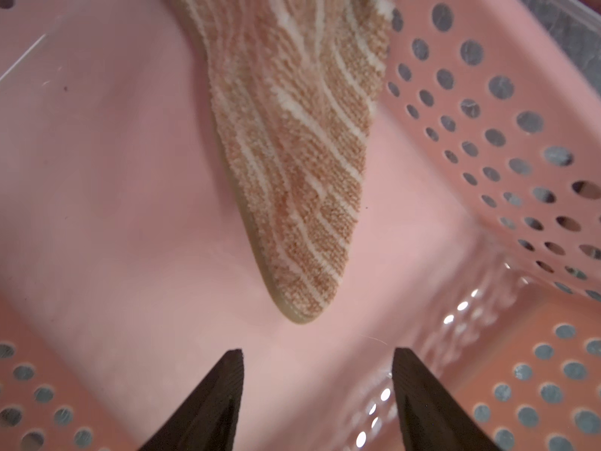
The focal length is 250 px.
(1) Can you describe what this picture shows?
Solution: A striped tan and white piece of fabric lies in a pink plastic basket with perforated sides, with two black gripper fingertips at the bottom edge.
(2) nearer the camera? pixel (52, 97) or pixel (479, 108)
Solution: pixel (479, 108)
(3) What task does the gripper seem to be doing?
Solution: Handling a piece of fabric in a basket
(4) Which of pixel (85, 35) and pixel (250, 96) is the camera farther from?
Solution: pixel (85, 35)
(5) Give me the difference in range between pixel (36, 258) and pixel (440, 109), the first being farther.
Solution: 0.052 meters
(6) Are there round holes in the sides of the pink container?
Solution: Yes, there are.
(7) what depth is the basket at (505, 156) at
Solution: 0.097 meters
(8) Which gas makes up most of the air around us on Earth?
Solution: Nitrogen
